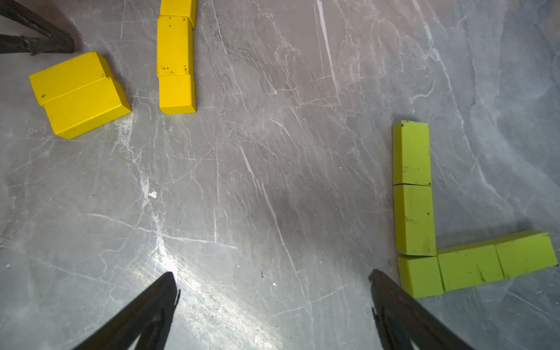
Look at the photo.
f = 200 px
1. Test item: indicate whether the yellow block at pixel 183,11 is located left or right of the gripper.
Pretty sure it's left.
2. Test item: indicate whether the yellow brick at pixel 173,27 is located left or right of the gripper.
Pretty sure it's left.
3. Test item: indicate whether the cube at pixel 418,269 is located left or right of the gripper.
Pretty sure it's right.
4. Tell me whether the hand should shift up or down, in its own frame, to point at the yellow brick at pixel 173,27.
Go up.
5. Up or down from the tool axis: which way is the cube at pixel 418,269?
It's down in the gripper's frame.
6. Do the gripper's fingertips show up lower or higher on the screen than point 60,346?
In the shot, the gripper's fingertips appear higher than point 60,346.
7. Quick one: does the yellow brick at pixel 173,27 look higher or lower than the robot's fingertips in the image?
In the image, the yellow brick at pixel 173,27 appears higher than the robot's fingertips.
